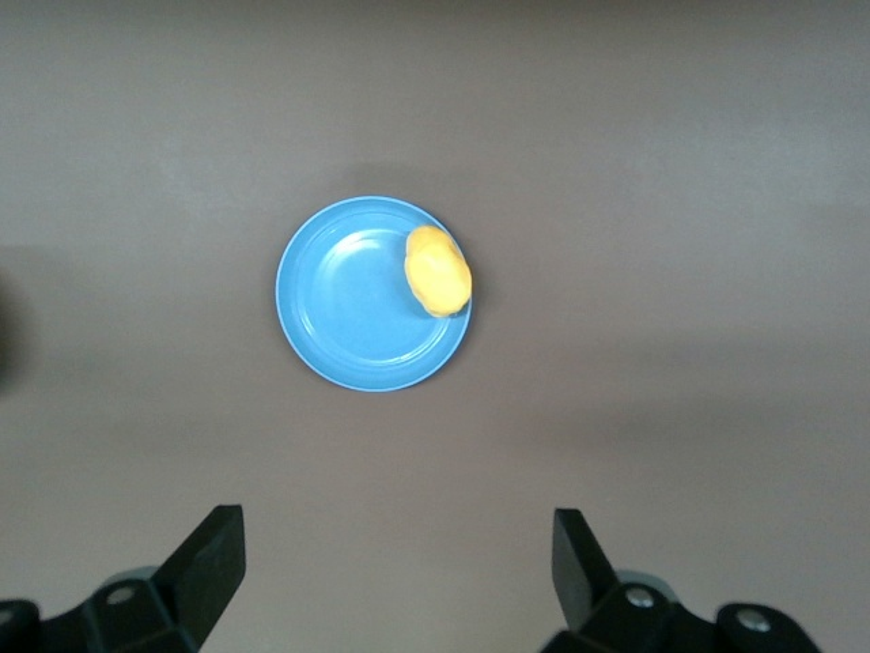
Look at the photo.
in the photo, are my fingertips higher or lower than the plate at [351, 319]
In the photo, the fingertips appear lower than the plate at [351, 319].
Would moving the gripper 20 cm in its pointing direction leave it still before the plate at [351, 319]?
Yep
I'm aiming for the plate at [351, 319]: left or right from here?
Hmm, left.
